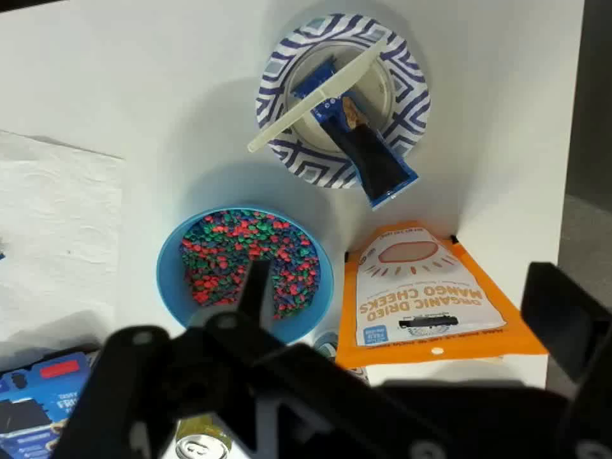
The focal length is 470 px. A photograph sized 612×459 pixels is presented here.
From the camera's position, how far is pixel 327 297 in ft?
1.54

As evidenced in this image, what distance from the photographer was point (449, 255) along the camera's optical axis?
0.44m

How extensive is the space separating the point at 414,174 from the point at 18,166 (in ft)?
1.28

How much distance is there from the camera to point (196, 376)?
112mm

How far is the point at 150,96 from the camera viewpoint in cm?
43.6

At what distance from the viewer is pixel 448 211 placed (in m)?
0.49

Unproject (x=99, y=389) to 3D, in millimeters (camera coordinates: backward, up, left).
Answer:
(-91, -31, 40)

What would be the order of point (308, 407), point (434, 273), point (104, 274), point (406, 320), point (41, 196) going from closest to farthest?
point (308, 407), point (406, 320), point (434, 273), point (41, 196), point (104, 274)

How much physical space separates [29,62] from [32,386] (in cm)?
38.2

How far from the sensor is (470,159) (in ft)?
1.51

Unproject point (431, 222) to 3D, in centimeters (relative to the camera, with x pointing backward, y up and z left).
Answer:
(-49.8, 0.8, -13.4)

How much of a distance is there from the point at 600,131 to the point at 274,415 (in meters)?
1.35

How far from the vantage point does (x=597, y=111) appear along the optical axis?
1.16 metres

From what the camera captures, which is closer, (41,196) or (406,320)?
(406,320)

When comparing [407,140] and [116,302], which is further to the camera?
[116,302]

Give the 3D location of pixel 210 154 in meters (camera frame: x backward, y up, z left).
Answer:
(-0.464, 0.074, 0.094)

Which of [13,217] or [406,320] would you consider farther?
[13,217]

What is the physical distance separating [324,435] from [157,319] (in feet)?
1.75

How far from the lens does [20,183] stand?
0.48 m

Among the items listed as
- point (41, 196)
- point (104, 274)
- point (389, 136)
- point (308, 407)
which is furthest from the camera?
point (104, 274)

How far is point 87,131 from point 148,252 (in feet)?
0.47

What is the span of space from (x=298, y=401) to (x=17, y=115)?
476mm

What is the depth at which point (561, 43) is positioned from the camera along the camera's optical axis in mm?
406
